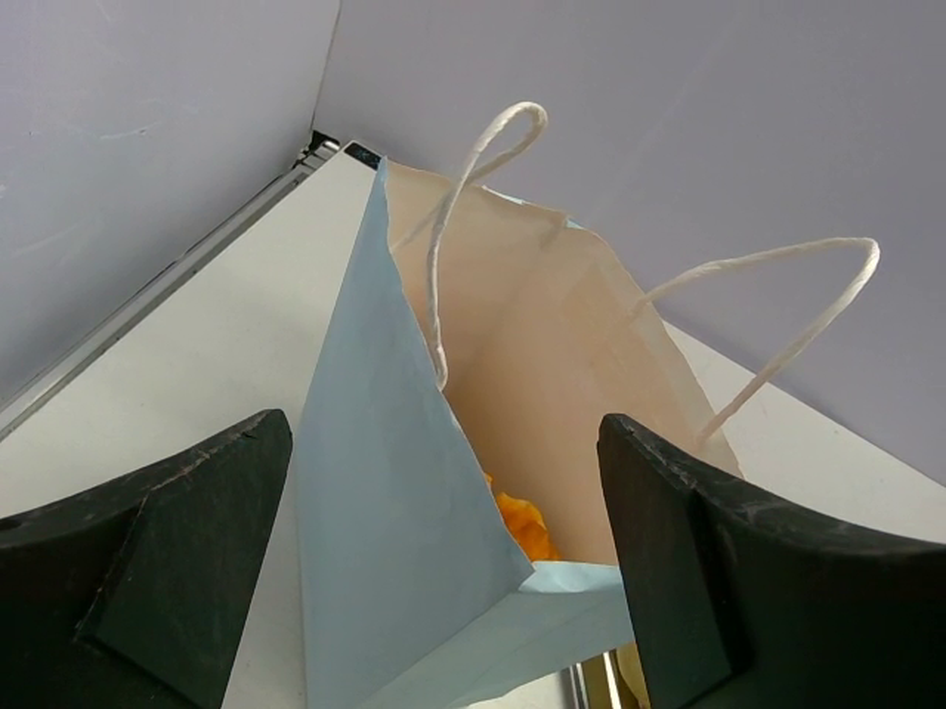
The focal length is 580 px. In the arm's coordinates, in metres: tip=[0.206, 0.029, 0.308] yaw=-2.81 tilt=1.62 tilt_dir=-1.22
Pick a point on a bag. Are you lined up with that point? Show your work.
Bag: at (429, 613)
Spot straight below the gripper: (251, 687)
Offset right in the picture ~ 0.037 m
Offset up in the picture ~ -0.012 m (measured in the arm's xy plane; from this camera angle, the point appears above the landing spot)
Picture right, in the arm's axes = (cos(yaw), sin(yaw)) = (cos(-2.81), sin(-2.81)) = (-0.946, -0.326)
Picture up, in the arm's axes = (-sin(yaw), cos(yaw)) = (0.326, -0.946)
Move = offset right * picture right + offset up * picture up = 0.037 * (-0.946, -0.326) + (-0.012) * (0.326, -0.946) = (-0.039, -0.001) m
New position = tip + move = (0.206, 0.029) + (-0.039, -0.001) = (0.167, 0.028) m
Length of the move = sqrt((-0.039)**2 + (-0.001)**2) = 0.039 m
Lined up (within 0.02 m)? 0.039 >= 0.02, so no
